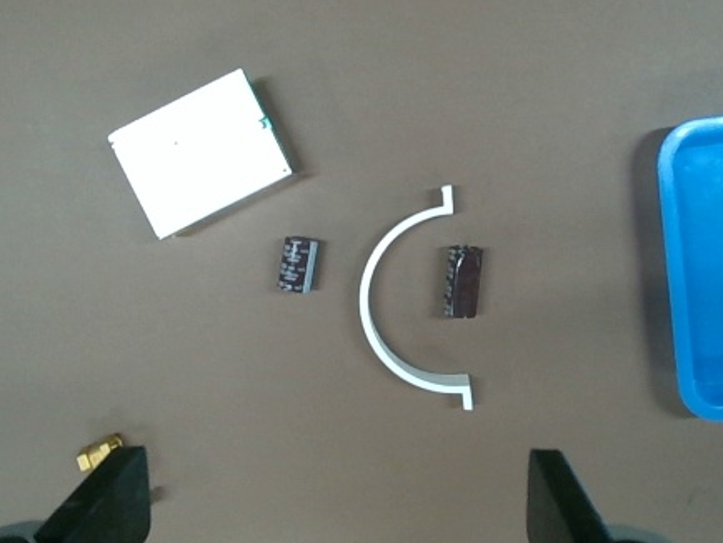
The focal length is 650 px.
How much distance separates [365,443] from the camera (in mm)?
612

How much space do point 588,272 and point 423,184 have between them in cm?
17.0

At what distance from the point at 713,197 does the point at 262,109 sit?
1.349 ft

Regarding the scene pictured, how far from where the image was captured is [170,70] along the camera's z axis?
22.76 inches

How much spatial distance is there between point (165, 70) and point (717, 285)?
53.4cm

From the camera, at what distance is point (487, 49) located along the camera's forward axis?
1.838 feet

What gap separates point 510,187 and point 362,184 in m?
0.133

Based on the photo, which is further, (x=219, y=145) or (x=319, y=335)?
(x=319, y=335)

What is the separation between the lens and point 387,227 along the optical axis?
1.920 ft

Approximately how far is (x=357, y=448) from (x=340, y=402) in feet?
0.155

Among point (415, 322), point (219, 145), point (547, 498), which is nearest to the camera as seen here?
point (547, 498)

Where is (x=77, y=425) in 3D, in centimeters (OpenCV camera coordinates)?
(-27.0, 14.6, 62.6)

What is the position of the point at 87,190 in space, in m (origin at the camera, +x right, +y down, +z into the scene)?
(-0.252, -0.075, 0.596)

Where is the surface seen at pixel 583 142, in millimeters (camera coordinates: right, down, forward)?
(199, -115, 566)

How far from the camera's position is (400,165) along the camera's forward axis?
0.578 metres

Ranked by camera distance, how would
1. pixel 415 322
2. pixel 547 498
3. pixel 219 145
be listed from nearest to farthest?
pixel 547 498 < pixel 219 145 < pixel 415 322

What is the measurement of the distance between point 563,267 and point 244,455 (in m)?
0.346

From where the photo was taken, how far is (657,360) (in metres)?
0.587

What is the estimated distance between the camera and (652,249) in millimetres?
574

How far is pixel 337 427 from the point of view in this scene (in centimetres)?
61.2

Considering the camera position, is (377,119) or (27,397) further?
(27,397)

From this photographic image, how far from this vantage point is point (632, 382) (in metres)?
0.591

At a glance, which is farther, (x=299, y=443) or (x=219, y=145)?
(x=299, y=443)
